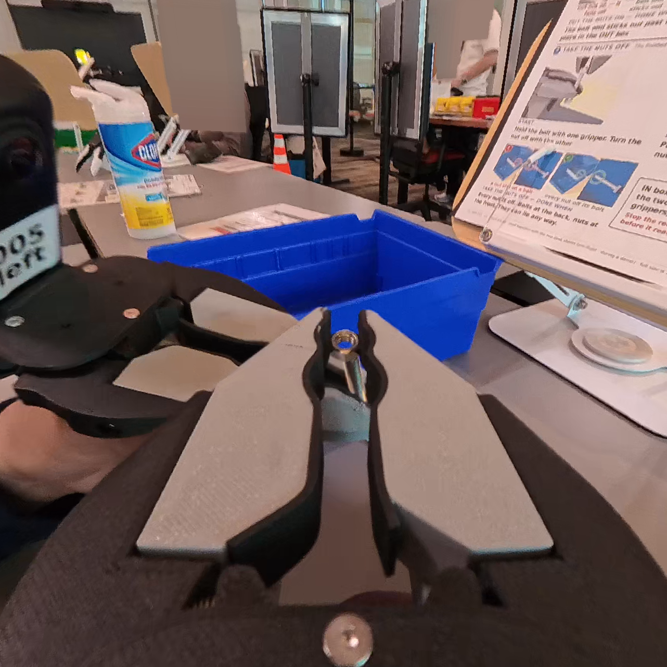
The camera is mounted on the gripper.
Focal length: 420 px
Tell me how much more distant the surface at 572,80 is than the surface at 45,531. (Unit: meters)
0.134

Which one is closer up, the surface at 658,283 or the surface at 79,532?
surface at 79,532

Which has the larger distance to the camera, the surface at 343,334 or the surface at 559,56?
surface at 559,56

